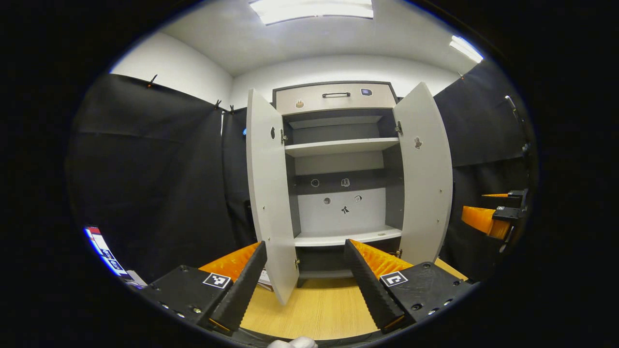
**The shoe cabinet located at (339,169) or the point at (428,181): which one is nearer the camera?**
the point at (428,181)

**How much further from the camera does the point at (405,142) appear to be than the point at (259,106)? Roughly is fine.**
0.06 metres

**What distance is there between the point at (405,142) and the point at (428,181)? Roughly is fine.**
0.18 metres

